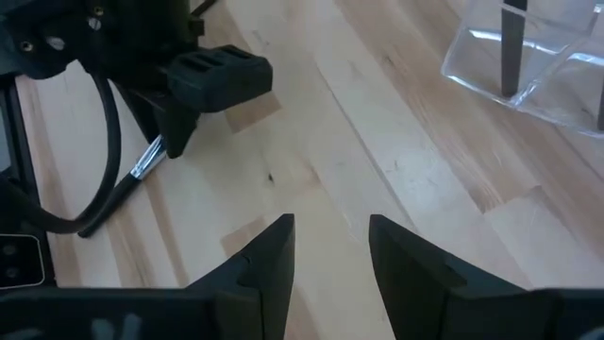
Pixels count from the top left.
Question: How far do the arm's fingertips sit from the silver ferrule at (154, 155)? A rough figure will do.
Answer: 0.21 m

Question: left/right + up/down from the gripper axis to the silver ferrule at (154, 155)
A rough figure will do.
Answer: left 0.14 m, down 0.02 m

